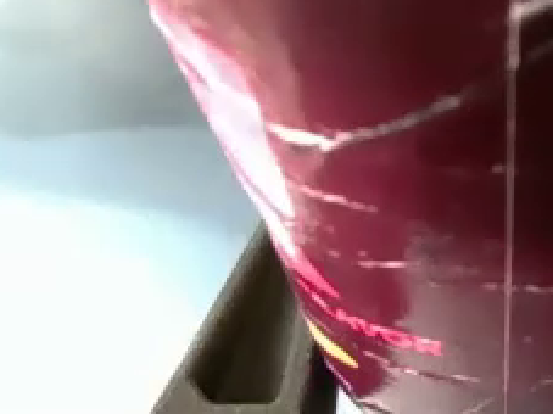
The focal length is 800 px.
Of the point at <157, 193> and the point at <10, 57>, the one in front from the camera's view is the point at <157, 193>.
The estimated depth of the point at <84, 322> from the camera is 22.8cm.
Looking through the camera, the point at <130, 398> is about 21.4cm away.
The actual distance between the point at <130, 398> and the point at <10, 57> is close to 12.8cm.
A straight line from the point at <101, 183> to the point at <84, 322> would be 4.3cm long.
